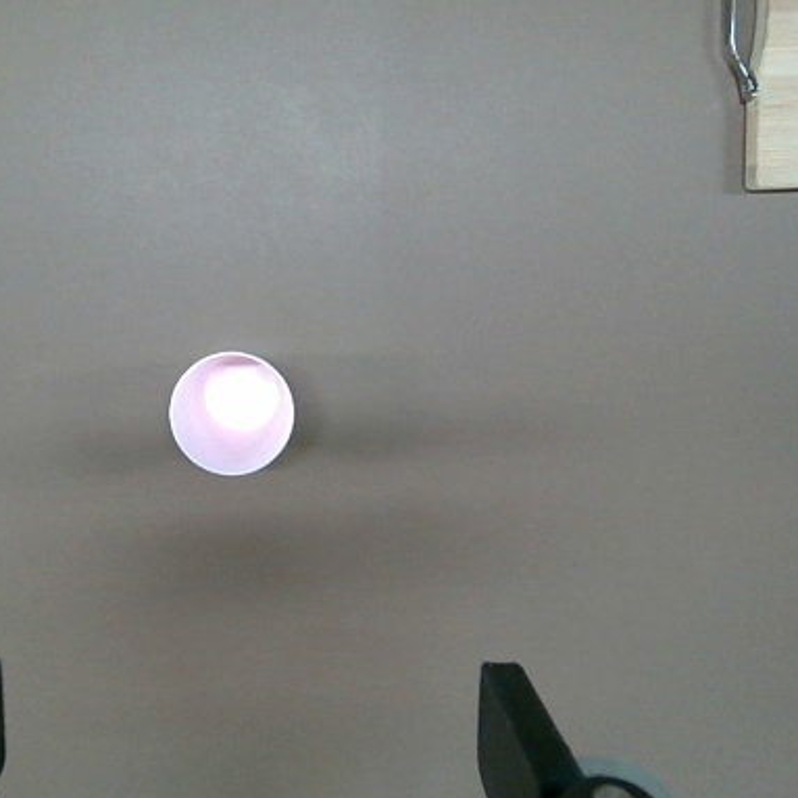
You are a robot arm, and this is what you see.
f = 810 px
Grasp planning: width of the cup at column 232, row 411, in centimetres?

7.9

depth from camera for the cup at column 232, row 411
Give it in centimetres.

53.4

